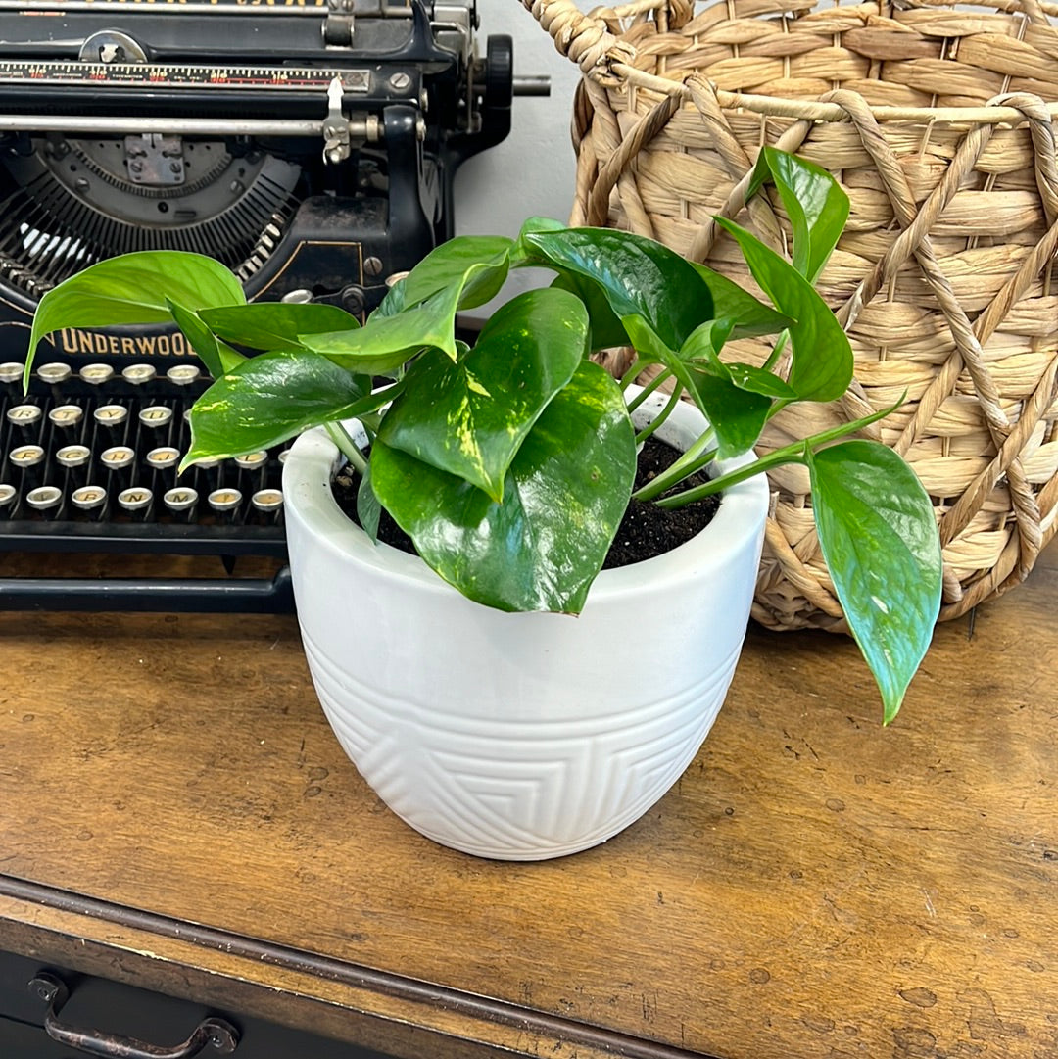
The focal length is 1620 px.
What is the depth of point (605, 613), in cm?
54.9
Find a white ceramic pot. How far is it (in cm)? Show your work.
Location: (517, 678)
Edges: (310, 661), (729, 682)
Size in pixels = √((729 - 310)² + (682 - 661)²) = 420 px
Actual size ≈ 15.0 cm
Distance = focal length × actual size / size in pixels = 1620 × 15.0 / 420 = 57.9 cm
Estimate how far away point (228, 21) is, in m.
0.856
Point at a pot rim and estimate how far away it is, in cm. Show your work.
Location: (609, 585)
Edges: (287, 508), (757, 530)
Size in pixels = √((757 - 287)² + (530 - 508)²) = 471 px
Actual size ≈ 16.8 cm
Distance = focal length × actual size / size in pixels = 1620 × 16.8 / 471 = 57.8 cm
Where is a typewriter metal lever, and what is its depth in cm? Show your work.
Location: (344, 127)
Edges: (338, 77), (349, 156)
Size in pixels = √((349 - 338)² + (156 - 77)²) = 80 px
Actual size ≈ 3.8 cm
Distance = focal length × actual size / size in pixels = 1620 × 3.8 / 80 = 77.0 cm
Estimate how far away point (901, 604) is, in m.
0.519
